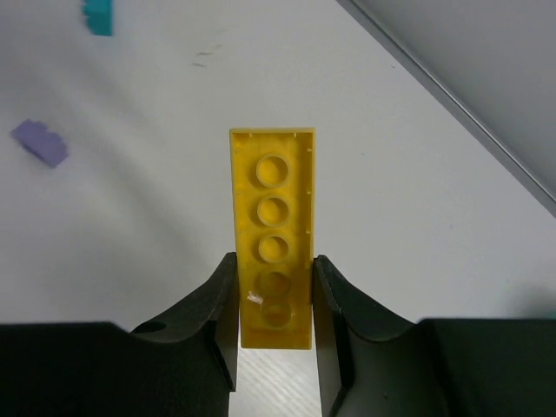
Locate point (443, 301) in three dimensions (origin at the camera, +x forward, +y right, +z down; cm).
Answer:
(39.5, 18.5, 10.3)

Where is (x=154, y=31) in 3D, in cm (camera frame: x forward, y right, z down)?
(38.1, -14.7, -20.4)

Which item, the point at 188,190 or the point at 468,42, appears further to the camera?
the point at 468,42

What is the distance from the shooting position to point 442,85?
51.0 cm

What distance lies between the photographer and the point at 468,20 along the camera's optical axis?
1.475 feet

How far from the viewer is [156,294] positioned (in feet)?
1.013

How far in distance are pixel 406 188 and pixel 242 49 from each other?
0.856 feet

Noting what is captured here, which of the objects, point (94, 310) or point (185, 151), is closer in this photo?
point (94, 310)

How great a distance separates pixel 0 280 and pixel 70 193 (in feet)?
0.291

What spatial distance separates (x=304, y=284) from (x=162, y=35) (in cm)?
36.5

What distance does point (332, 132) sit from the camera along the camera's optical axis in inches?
16.31

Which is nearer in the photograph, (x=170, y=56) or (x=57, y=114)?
(x=57, y=114)

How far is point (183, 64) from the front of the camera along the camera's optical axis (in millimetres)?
381

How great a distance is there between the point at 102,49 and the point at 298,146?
1.111 ft

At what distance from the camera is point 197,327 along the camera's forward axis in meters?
0.073

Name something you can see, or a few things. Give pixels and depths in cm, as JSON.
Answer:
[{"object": "long yellow plate", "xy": [272, 200], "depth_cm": 13.1}, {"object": "cyan brick", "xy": [98, 17], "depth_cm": 34.1}]

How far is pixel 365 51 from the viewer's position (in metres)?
0.467

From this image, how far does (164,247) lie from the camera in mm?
322
